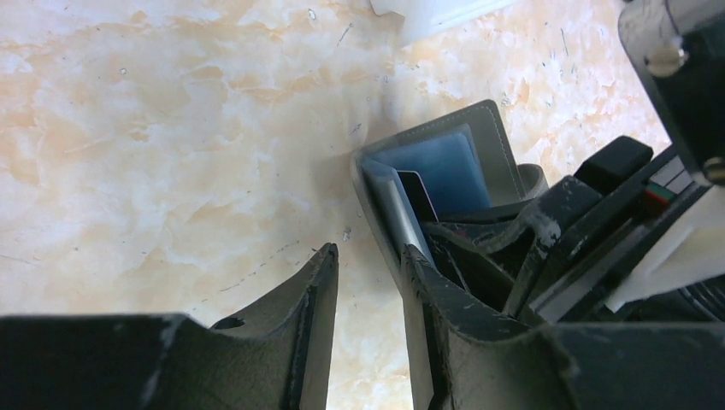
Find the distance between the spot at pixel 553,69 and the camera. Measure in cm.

32.7 cm

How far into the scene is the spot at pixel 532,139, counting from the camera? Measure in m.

0.316 m

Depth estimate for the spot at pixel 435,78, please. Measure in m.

0.259 m

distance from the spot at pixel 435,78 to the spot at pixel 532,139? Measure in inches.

4.5 in

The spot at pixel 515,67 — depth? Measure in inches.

11.8 in

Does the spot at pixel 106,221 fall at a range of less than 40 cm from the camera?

Yes

